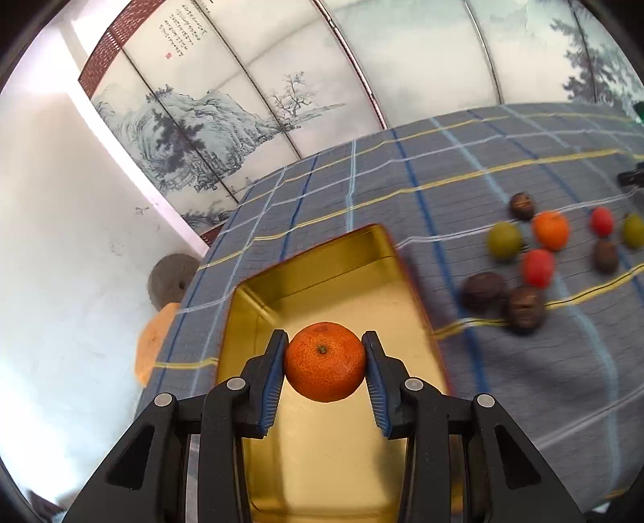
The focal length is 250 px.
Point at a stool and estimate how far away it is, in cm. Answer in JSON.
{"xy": [171, 279], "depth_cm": 139.2}
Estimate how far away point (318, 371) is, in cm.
9.1
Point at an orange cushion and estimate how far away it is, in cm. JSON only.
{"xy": [155, 342], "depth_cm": 70.8}
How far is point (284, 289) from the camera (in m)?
0.281
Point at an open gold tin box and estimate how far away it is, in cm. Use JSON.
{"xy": [322, 277], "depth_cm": 27.1}
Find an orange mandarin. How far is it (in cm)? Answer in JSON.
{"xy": [324, 361], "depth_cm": 9.3}
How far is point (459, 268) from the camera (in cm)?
20.5
